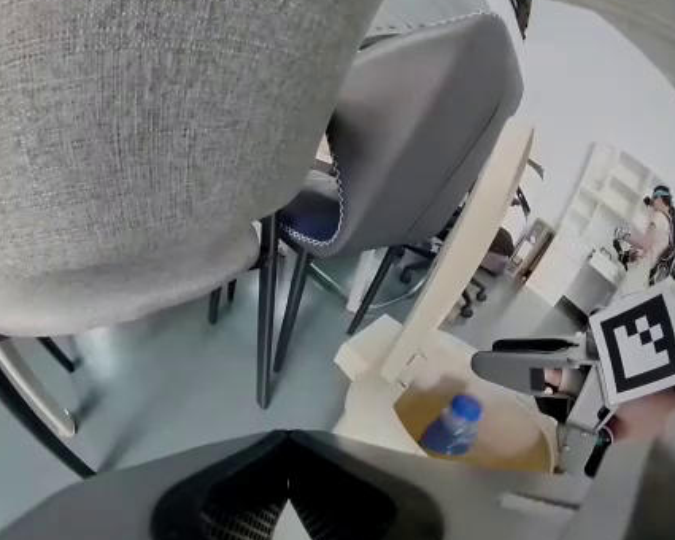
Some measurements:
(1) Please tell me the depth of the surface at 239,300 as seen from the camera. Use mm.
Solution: 834mm
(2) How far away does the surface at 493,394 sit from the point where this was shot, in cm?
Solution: 28.7cm
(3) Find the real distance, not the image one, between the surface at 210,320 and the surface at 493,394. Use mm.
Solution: 747mm
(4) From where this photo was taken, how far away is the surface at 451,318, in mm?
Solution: 1213mm
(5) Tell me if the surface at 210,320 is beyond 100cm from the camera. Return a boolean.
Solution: false
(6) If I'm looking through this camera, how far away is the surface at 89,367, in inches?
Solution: 15.6in
